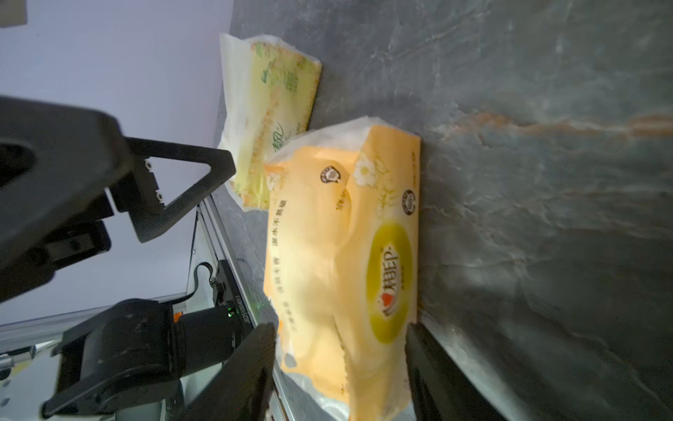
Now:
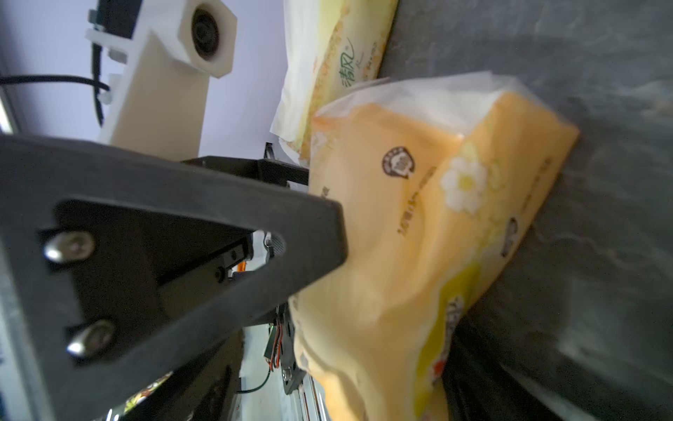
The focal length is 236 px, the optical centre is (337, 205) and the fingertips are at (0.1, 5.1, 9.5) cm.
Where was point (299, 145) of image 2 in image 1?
[243, 195]
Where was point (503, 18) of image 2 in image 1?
[379, 87]
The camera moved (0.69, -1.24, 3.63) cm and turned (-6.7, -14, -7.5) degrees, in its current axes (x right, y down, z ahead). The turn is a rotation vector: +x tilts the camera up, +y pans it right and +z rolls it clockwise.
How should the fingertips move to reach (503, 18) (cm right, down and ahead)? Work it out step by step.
Match in image 1: (379, 87)
Lens distortion: small, but non-square pixels can throw off triangulation
Depth by eye ≈ 8.1 cm
Right of the camera ≈ 5.8 cm
Down from the camera ≈ -6.0 cm
Offset = (right, down, depth) - fingertips = (5.8, -6.0, 8.1) - (0.1, 5.1, 9.5) = (5.7, -11.1, -1.4) cm
Between the fingers? no
